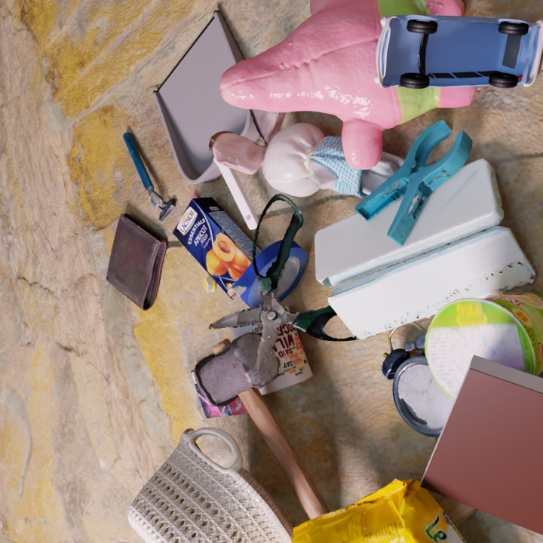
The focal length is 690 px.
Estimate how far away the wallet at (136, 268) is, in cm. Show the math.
Edge pixels: (121, 214), (148, 309)
True size ≈ 14.9 cm
Size in pixels = √((148 - 121)² + (309 - 214)²) = 99 px
Distance from the camera = focal length × true size / size in pixels = 690 × 14.9 / 99 = 103.8 cm
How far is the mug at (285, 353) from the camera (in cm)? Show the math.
Edge pixels: (250, 325), (275, 392)
True size ≈ 8.8 cm
Size in pixels = √((275 - 250)² + (392 - 325)²) = 72 px
Distance from the camera = focal length × true size / size in pixels = 690 × 8.8 / 72 = 84.3 cm
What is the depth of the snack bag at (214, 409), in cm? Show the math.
Edge pixels: (191, 378), (246, 412)
True size ≈ 8.8 cm
Size in pixels = √((246 - 191)² + (412 - 378)²) = 65 px
Distance from the camera = focal length × true size / size in pixels = 690 × 8.8 / 65 = 93.4 cm
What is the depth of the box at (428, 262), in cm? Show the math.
Edge pixels: (317, 280), (501, 202)
True size ≈ 19.7 cm
Size in pixels = √((501 - 317)² + (280 - 202)²) = 200 px
Distance from the camera = focal length × true size / size in pixels = 690 × 19.7 / 200 = 68.0 cm
